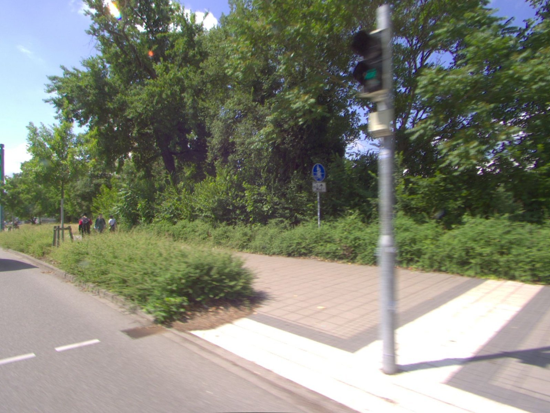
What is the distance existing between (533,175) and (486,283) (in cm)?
285

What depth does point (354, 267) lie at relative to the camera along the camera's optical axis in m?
9.27

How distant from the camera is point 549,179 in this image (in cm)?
853

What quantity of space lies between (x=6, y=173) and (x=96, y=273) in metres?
21.9

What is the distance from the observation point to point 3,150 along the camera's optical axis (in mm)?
27598

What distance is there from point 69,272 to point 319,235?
737 cm

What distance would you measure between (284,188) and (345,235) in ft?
17.4

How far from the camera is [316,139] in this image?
15424 millimetres

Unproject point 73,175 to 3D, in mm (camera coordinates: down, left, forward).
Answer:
(-1214, 8048, 13040)

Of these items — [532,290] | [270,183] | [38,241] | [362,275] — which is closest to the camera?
[532,290]

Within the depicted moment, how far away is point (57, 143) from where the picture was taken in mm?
12744

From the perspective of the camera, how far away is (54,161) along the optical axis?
40.6 ft

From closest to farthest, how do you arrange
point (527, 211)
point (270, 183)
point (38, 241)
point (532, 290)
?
point (532, 290) → point (527, 211) → point (38, 241) → point (270, 183)

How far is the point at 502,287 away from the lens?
22.4 ft

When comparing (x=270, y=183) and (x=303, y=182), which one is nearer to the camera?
(x=303, y=182)

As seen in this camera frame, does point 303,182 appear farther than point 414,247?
Yes

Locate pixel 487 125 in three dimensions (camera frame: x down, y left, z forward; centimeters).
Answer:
(-186, -509, 849)

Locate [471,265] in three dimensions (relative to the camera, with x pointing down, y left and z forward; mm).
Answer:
(1297, -4459, 7955)

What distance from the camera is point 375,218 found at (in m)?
10.7

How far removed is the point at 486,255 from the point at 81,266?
9.20 m

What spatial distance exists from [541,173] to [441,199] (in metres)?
2.68

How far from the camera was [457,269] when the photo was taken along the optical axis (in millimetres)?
8048

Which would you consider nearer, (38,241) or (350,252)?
(350,252)
